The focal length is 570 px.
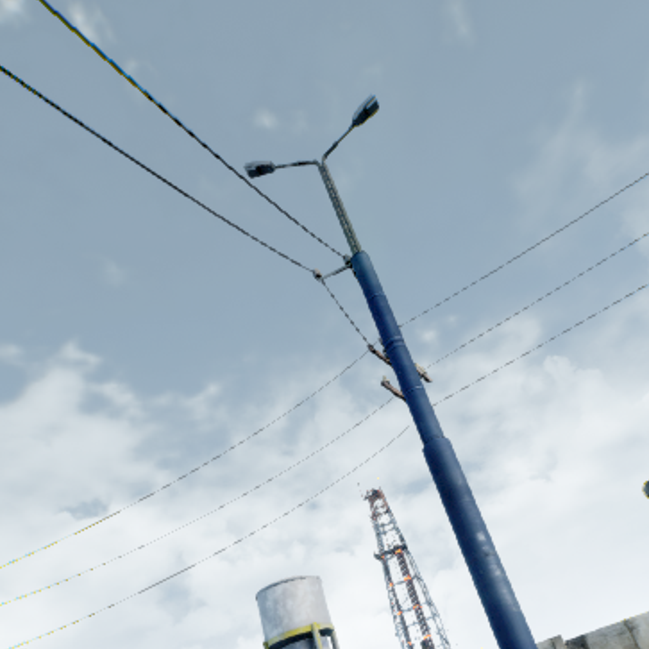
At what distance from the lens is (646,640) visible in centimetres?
1344

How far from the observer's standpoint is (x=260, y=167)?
8.80 meters

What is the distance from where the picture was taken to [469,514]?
16.2 feet

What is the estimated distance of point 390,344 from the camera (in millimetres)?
6264

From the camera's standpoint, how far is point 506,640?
14.0ft

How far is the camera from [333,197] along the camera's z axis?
7934 mm
